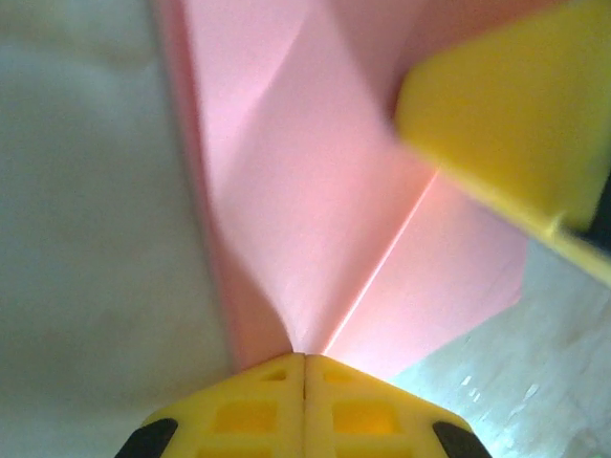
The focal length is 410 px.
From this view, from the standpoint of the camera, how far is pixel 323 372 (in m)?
0.081

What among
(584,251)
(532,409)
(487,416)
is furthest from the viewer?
(532,409)

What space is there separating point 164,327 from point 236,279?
0.015 m

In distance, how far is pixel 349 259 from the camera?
9.1cm

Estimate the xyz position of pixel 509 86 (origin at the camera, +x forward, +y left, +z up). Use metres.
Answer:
(0.063, -0.031, 0.022)

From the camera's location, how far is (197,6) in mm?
58

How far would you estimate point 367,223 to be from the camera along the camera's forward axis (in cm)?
9.0

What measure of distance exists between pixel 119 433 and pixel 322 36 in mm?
80

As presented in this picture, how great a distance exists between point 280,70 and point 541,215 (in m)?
0.046

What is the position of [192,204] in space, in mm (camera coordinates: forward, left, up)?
(68, 19, 4)

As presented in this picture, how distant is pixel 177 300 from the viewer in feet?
0.237

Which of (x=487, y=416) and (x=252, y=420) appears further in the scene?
(x=487, y=416)

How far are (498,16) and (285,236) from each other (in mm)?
68

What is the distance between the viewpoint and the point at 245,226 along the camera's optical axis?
75 mm

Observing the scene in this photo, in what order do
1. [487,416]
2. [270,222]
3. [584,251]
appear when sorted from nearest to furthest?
1. [584,251]
2. [270,222]
3. [487,416]

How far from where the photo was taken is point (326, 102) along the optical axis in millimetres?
75

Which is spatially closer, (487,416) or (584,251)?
(584,251)

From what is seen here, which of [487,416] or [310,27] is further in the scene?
[487,416]

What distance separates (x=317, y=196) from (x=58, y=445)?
0.063 m

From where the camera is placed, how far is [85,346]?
0.066 m

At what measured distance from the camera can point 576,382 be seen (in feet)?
0.650

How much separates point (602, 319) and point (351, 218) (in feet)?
0.545

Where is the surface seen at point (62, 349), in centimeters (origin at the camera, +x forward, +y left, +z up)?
(6.5, 3.9, -1.9)
